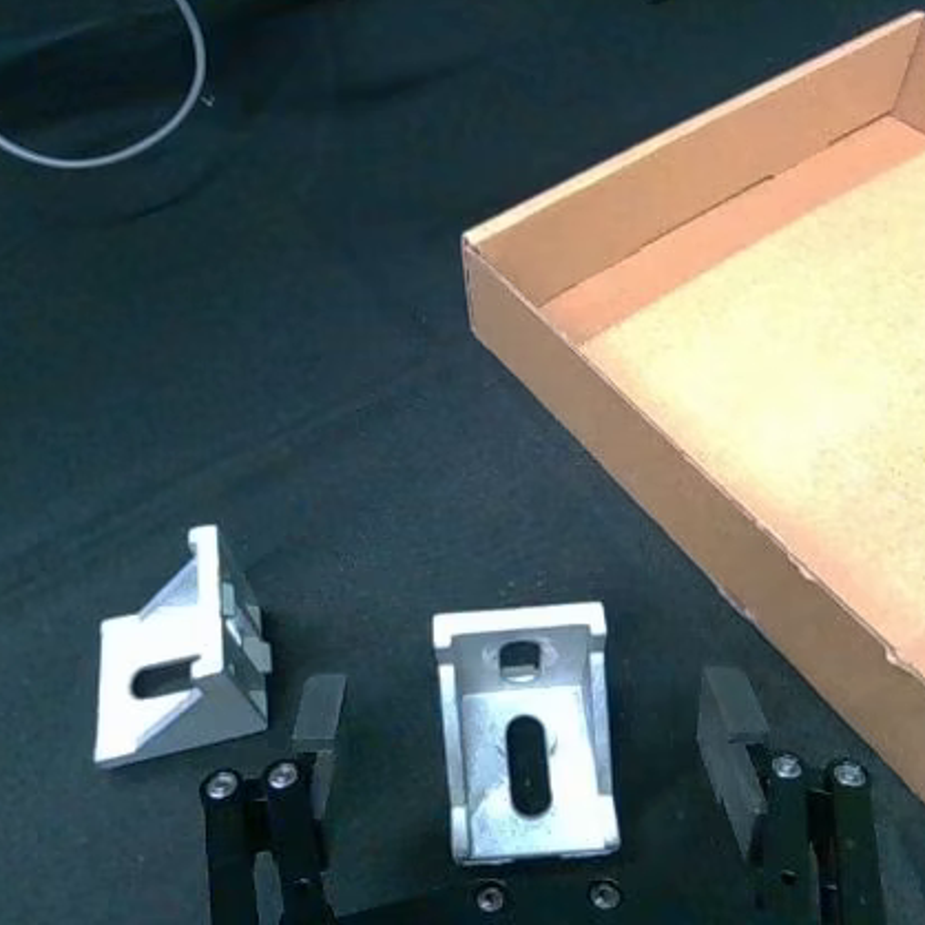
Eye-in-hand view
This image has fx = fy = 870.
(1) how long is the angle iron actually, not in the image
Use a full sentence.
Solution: The longest visible dimension of the angle iron is 5cm.
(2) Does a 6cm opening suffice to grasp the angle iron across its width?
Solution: Yep.
